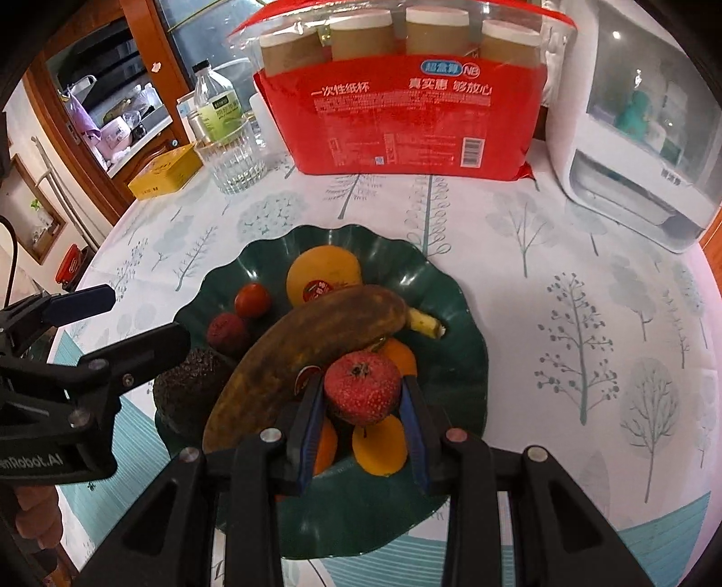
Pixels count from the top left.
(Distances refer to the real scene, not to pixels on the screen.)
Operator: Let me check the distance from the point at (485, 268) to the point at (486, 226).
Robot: 52 mm
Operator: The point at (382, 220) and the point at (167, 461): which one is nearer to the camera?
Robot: the point at (167, 461)
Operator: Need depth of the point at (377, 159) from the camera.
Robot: 273 mm
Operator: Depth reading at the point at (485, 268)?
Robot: 213 mm
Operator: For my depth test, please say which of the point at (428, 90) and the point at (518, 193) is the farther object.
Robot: the point at (518, 193)
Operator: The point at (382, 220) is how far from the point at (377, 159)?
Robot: 82 mm
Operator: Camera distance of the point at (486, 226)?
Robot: 235 mm
